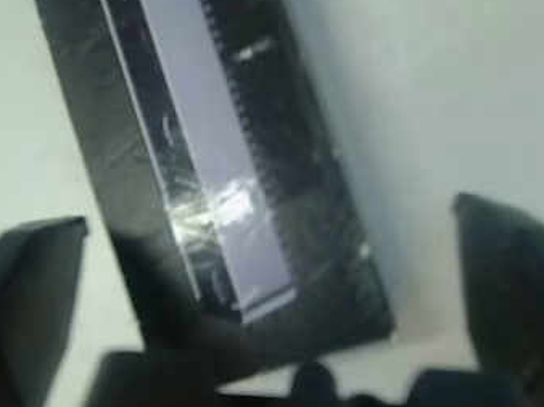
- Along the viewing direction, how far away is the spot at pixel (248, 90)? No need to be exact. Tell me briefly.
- Approximately 11 cm.
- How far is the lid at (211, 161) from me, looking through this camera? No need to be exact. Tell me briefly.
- It's about 11 cm away.
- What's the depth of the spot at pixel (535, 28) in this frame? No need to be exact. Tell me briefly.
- Close to 11 cm.
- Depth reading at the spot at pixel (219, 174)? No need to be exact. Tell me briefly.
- Roughly 10 cm.
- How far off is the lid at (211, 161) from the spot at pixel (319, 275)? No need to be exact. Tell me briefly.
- 3 cm
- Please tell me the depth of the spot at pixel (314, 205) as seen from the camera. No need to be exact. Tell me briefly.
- I'd say 10 cm.
